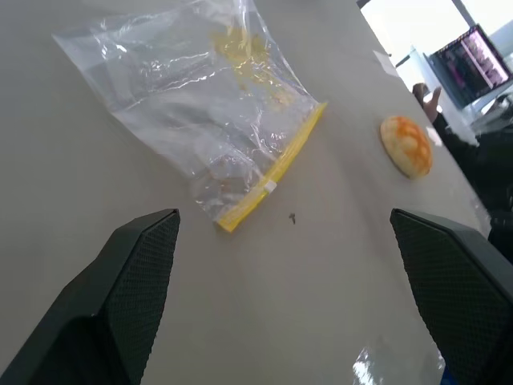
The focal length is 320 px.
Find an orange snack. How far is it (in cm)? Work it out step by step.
Location: (406, 144)
Edges: (390, 116), (425, 175)
Apparent span = √((425 − 390)² + (175 − 116)²) = 69 px
Physical span ≈ 9.4 cm
Distance = focal length × physical span ÷ apparent span = 320 × 9.4 ÷ 69 = 43.6 cm
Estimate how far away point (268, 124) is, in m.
0.269
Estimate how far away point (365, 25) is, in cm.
73.4
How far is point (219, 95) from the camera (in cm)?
24.5
